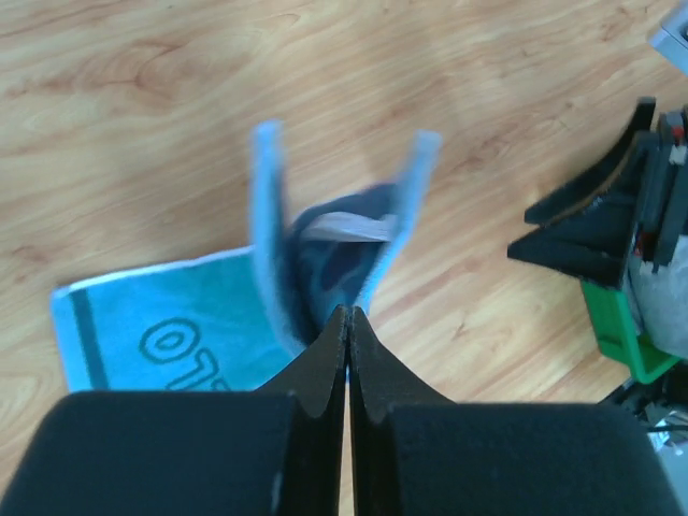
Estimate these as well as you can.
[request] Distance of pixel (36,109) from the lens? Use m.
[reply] Somewhere near 0.312 meters.
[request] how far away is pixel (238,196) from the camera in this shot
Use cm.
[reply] Approximately 36.7 centimeters.
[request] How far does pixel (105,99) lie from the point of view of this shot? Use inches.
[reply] Its depth is about 12.9 inches.
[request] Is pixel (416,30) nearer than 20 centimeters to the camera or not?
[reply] no
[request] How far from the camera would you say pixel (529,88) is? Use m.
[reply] 0.462 meters from the camera.
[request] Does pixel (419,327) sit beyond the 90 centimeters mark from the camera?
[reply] no
